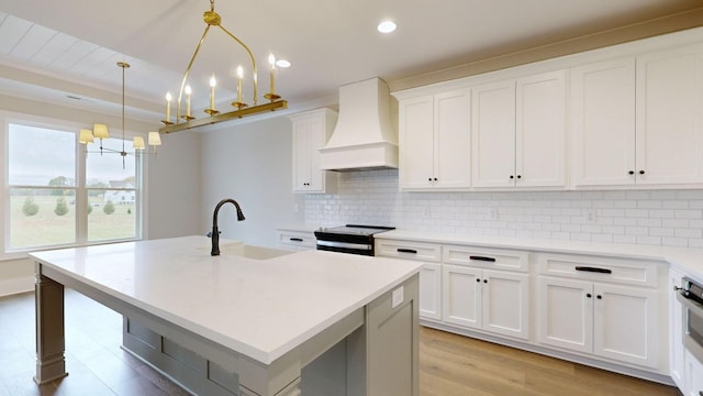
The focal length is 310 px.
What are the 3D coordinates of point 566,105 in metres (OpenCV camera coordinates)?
(1.81, -0.78, 2.59)

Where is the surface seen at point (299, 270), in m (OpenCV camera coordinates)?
(-0.29, 0.40, 1.70)

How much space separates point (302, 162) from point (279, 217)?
1.16 meters

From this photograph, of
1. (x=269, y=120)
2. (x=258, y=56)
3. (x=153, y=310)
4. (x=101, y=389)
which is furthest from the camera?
(x=269, y=120)

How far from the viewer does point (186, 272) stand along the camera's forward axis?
1.68 meters

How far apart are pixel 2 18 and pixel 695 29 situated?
5555mm

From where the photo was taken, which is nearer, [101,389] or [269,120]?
[101,389]

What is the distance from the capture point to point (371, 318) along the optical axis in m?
1.34

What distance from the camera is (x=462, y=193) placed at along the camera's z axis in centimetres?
334

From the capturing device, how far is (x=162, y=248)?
240 centimetres

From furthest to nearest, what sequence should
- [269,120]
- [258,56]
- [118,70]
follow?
[269,120]
[118,70]
[258,56]

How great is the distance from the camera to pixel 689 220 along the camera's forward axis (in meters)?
2.37

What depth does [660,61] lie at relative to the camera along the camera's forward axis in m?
2.25

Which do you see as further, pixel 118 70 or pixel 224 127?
pixel 224 127

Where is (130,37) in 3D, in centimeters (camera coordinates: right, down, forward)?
(-189, -137, 262)

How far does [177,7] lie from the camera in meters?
2.21

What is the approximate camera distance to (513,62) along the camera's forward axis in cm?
304

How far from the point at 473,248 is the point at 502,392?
1109 mm

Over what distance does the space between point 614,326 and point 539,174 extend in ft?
4.14

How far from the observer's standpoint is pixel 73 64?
12.1 feet

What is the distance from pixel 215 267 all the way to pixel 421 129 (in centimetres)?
244

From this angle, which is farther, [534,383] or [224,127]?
[224,127]

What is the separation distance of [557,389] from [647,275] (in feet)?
3.32
